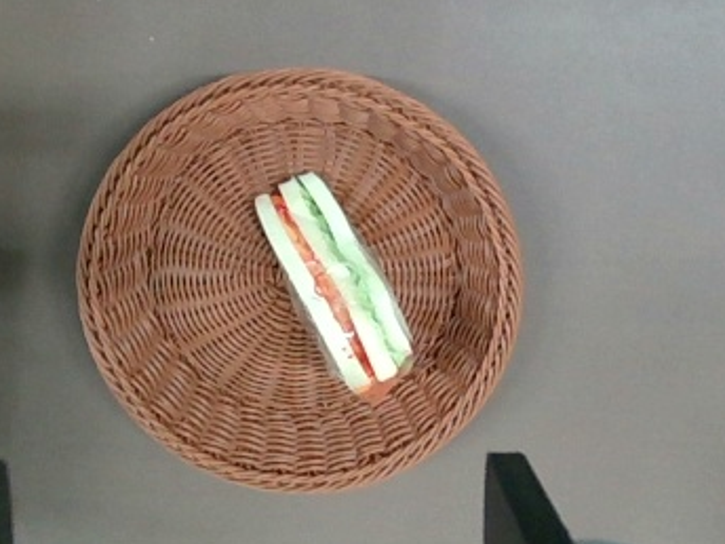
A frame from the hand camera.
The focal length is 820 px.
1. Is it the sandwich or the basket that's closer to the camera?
the sandwich
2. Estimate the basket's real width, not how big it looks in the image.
29 cm
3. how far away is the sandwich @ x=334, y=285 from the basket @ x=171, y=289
15 cm
